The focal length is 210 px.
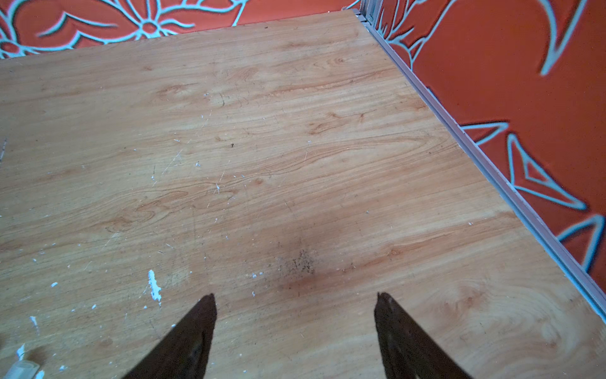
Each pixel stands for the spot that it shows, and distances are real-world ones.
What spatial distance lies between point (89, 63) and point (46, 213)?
0.864ft

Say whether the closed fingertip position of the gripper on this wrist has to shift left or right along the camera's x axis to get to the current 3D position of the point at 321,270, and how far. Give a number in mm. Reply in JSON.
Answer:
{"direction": "right", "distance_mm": 25}

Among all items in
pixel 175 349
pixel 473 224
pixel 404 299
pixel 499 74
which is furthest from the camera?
pixel 499 74

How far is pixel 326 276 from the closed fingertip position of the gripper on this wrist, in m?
0.113

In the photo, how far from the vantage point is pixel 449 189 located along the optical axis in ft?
0.803

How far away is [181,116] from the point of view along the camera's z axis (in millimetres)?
297

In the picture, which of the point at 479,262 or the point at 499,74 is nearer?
the point at 479,262

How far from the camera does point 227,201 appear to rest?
23.5 cm

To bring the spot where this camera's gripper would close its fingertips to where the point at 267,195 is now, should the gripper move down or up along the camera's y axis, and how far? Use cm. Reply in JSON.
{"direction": "up", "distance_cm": 3.7}

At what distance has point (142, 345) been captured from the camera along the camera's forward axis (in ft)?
0.568

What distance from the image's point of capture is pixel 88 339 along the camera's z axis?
17.5 cm

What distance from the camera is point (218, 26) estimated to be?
0.436m

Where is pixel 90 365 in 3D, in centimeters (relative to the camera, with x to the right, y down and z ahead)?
(-16.2, 13.4, 16.7)

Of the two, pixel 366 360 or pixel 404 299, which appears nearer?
pixel 366 360

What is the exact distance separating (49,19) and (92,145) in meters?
0.285

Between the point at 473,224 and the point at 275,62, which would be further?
the point at 275,62

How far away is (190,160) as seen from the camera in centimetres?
26.1

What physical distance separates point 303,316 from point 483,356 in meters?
0.147

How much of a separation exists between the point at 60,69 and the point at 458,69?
64.4cm

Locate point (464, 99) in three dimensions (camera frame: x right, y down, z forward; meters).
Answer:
(0.270, -0.125, 0.340)

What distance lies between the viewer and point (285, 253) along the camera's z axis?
8.23 inches

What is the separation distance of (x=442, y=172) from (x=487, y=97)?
0.156 metres

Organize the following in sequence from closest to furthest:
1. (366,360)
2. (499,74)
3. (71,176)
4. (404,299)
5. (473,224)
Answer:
(366,360)
(404,299)
(473,224)
(71,176)
(499,74)

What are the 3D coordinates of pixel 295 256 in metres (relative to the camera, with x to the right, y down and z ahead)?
(0.000, 0.067, 0.207)

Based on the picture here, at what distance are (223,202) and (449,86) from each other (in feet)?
1.319

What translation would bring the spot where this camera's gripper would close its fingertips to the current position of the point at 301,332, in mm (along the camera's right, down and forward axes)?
(6, 66, 84)

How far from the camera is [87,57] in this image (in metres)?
0.361
